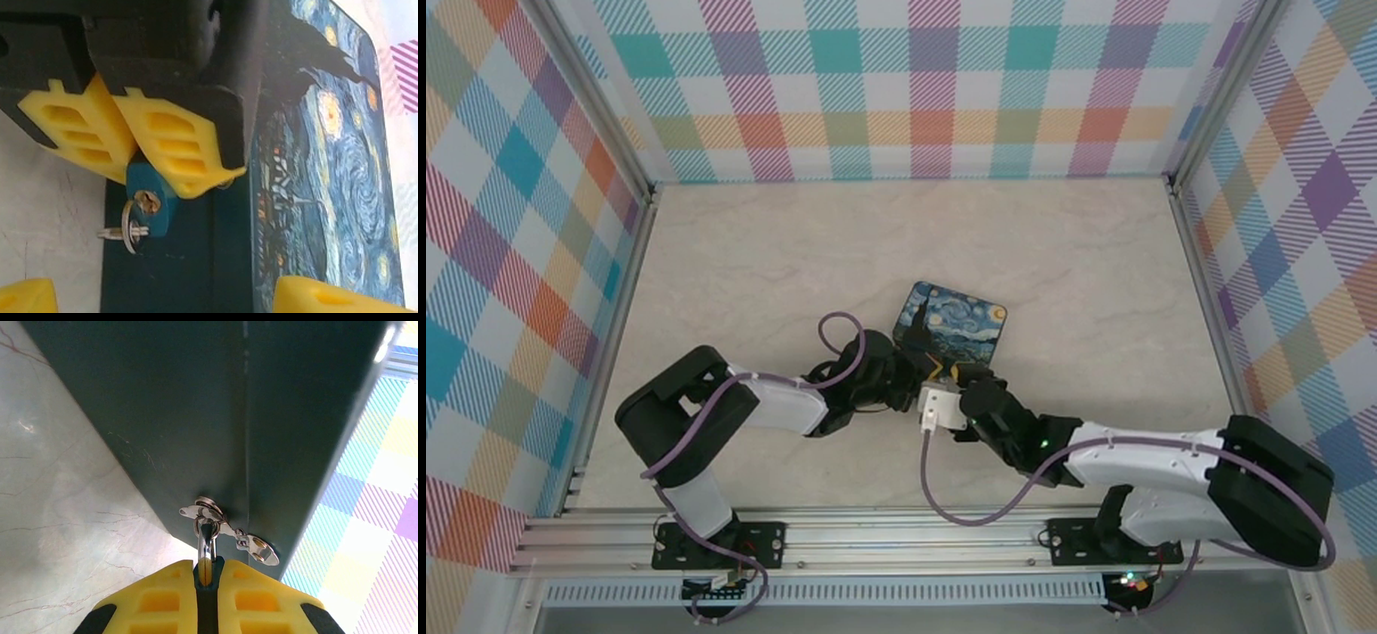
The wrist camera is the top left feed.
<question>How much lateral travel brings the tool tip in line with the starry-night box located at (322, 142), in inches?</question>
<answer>Just about 2.5 in right.</answer>
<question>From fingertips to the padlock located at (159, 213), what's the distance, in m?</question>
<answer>0.035 m.</answer>
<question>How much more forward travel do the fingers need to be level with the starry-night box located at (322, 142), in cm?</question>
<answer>The starry-night box located at (322, 142): 9.1 cm.</answer>
